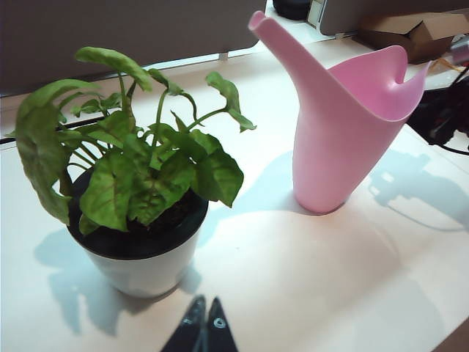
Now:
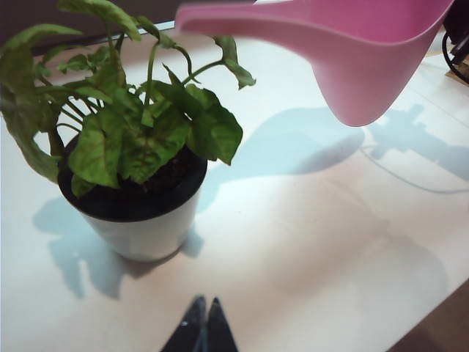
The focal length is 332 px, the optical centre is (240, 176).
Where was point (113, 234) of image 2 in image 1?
[113, 269]
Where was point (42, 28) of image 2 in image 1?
[64, 83]
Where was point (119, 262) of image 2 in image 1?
[117, 297]
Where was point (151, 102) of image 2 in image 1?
[158, 144]
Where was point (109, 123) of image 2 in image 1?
[119, 167]
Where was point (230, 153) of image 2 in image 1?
[231, 196]
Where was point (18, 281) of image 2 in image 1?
[17, 315]
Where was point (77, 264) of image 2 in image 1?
[76, 299]
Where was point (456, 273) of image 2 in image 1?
[451, 314]
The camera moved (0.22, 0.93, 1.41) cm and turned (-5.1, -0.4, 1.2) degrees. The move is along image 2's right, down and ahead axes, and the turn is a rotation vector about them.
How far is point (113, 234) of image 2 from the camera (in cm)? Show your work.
In image 1: (113, 269)
Lens distortion: small
Corrected for the turn = (113, 269) rotated by (5.1, 0.4, -1.2) degrees = (120, 240)
Parallax in x = 120 - 113 = 7 px, too small to triangulate
Depth ~ 29.7 cm
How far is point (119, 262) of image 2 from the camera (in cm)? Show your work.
In image 1: (117, 297)
Lens distortion: small
Corrected for the turn = (117, 297) rotated by (5.1, 0.4, -1.2) degrees = (125, 267)
Parallax in x = 125 - 119 = 6 px, too small to triangulate
Depth ~ 37.7 cm
